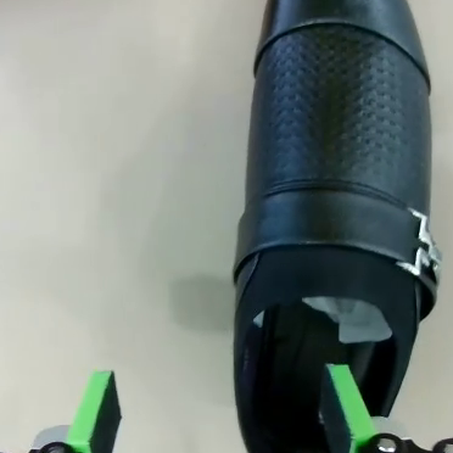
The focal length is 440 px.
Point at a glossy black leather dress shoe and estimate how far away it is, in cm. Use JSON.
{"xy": [337, 273], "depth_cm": 14.7}
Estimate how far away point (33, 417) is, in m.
0.314
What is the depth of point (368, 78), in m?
0.159
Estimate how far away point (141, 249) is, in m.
0.258
